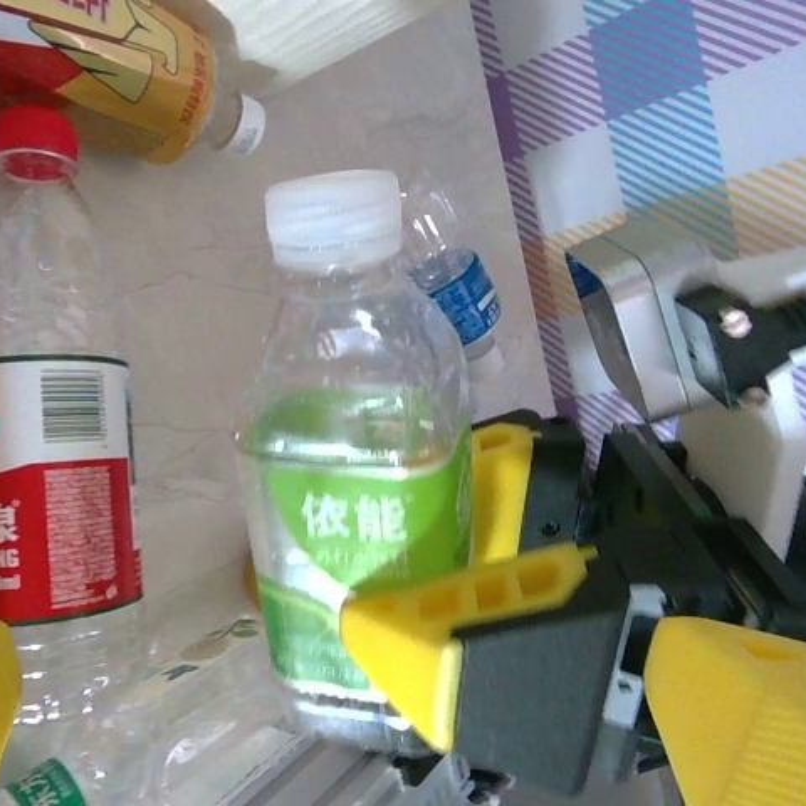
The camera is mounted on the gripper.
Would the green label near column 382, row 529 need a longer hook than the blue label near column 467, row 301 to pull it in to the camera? no
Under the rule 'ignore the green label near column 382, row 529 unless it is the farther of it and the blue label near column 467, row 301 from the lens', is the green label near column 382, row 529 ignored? yes
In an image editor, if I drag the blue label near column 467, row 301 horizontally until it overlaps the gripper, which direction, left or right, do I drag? left
